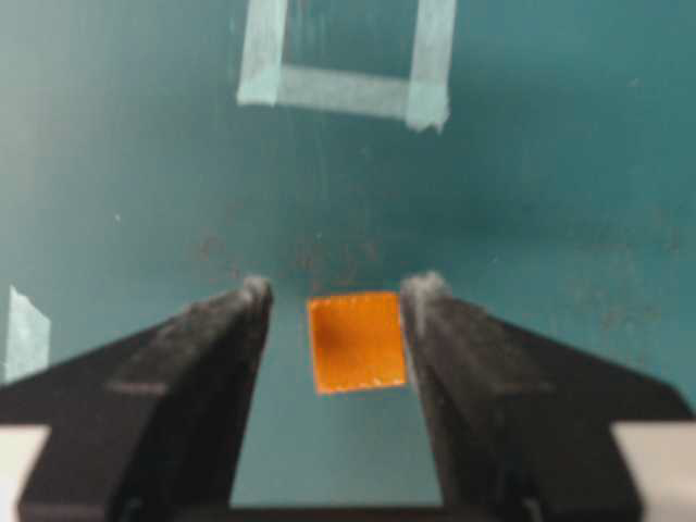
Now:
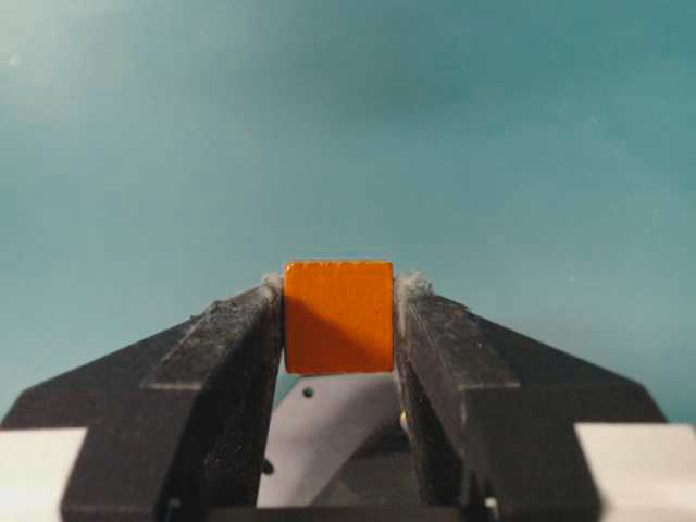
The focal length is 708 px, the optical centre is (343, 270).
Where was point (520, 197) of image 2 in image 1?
out of view
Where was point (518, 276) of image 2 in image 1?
out of view
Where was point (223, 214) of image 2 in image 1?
out of view
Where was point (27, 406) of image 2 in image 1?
on the gripper
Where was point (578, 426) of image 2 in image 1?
on the gripper
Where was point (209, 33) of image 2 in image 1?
out of view
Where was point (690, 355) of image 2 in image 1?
out of view
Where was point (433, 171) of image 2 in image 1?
out of view
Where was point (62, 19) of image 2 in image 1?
out of view
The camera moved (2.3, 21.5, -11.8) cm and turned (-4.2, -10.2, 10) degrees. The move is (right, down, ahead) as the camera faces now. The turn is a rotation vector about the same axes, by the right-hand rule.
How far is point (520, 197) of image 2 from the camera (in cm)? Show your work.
Same point in image 1: out of view, so can't triangulate
Estimated depth ~ 31.5 cm
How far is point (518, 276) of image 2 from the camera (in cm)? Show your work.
Same point in image 1: out of view, so can't triangulate
Estimated depth ~ 31.5 cm
